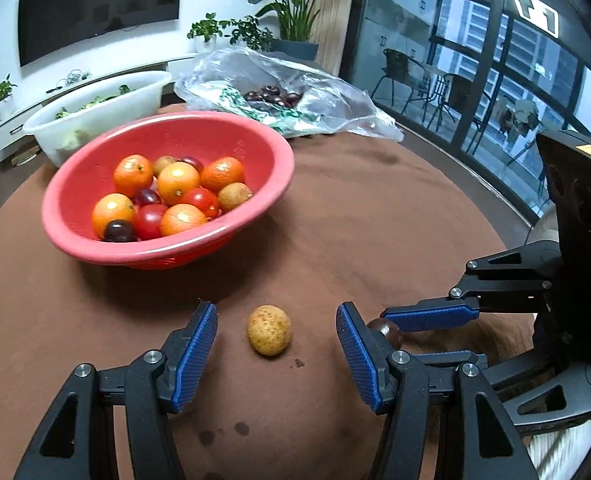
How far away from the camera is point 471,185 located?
58.93 inches

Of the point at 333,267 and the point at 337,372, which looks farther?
the point at 333,267

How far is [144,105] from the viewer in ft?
0.736

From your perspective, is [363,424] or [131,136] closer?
[363,424]

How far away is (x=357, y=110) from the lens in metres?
0.325

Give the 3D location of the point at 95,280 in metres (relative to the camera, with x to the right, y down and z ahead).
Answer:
(-0.140, 0.028, 0.135)

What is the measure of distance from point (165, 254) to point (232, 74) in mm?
315

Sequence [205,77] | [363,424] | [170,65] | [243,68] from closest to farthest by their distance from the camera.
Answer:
[363,424] < [205,77] < [243,68] < [170,65]

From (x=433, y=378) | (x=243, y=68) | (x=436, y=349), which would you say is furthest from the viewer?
(x=243, y=68)

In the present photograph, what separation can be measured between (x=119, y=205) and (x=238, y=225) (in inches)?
4.08

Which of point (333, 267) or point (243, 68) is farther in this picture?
point (243, 68)

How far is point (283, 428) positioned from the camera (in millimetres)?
102

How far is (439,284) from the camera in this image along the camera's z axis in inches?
7.15

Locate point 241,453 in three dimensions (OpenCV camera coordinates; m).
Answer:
(-0.024, 0.105, 0.089)

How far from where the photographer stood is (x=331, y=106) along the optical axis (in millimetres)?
321

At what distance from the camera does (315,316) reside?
0.495ft

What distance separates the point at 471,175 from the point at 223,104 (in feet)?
6.808

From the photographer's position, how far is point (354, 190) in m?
0.254

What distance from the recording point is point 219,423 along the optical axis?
0.322 feet

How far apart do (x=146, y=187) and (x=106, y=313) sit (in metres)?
0.116

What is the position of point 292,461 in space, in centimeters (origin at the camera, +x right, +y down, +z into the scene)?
(0.1, 11.0, 9.0)

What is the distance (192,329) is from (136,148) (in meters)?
0.202

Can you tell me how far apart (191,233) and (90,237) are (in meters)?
0.104
